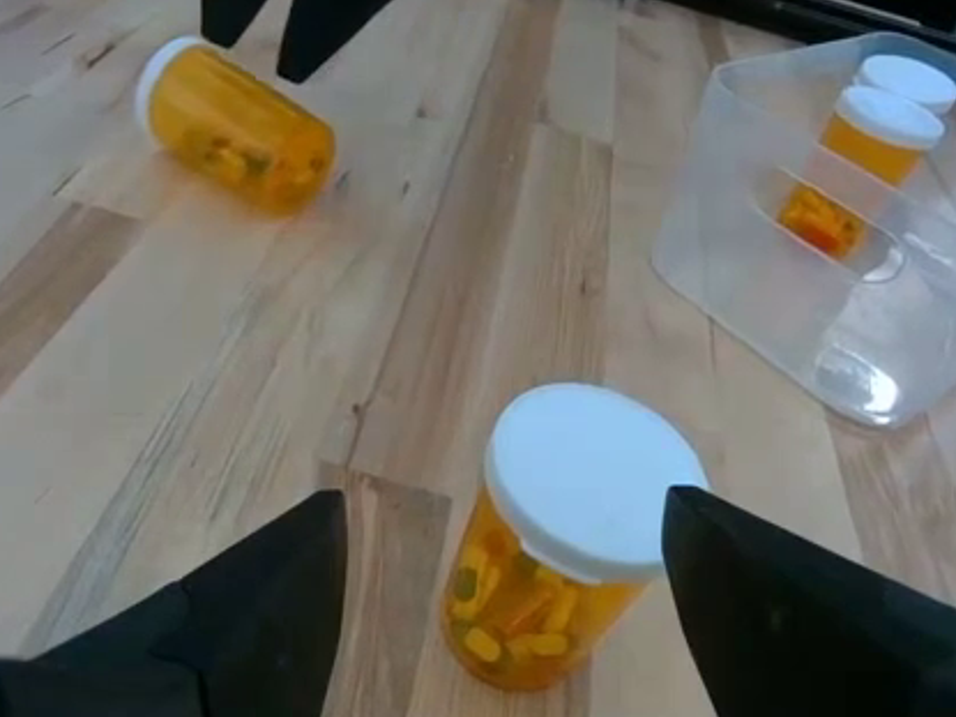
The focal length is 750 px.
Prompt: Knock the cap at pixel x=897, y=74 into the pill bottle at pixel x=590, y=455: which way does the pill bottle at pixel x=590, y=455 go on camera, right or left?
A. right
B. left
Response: B

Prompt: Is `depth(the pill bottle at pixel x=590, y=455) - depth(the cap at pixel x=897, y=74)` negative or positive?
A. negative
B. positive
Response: A

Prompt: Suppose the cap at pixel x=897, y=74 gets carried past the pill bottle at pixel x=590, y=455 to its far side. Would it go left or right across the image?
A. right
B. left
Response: B

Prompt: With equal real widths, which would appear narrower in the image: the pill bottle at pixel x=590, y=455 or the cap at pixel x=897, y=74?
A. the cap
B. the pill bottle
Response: A

